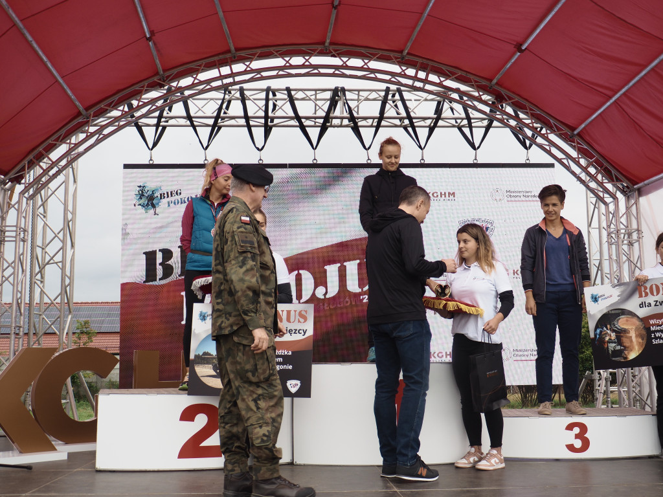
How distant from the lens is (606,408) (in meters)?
4.50

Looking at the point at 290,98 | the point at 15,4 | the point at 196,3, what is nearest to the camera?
the point at 15,4

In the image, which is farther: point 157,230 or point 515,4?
point 157,230

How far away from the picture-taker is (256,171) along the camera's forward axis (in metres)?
2.80

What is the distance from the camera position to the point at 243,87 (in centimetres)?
771

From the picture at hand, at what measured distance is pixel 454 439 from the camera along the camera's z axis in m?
3.59

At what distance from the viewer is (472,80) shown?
5.49 m

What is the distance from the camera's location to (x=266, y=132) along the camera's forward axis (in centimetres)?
771

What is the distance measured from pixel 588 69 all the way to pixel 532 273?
6.10 feet

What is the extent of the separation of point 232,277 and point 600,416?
9.29 ft

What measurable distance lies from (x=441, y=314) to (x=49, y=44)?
3506 mm

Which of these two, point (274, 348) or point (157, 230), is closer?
point (274, 348)

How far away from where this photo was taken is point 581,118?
17.4 feet

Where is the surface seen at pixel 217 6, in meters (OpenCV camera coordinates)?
(-0.91, -1.94, 4.61)

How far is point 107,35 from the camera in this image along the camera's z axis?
4520 millimetres

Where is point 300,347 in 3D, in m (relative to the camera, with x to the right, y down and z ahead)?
(-0.20, 0.62, 3.59)

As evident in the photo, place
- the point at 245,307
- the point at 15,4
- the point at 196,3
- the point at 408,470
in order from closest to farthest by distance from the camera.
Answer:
the point at 245,307
the point at 408,470
the point at 15,4
the point at 196,3

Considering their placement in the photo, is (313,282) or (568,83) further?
(313,282)

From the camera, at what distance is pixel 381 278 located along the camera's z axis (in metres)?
3.16

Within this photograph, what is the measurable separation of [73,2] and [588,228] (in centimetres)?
565

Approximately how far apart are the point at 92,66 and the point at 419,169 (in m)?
4.57

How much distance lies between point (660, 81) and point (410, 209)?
2.58 metres

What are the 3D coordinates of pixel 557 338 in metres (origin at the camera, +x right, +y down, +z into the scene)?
(3.36, 1.34, 8.55)
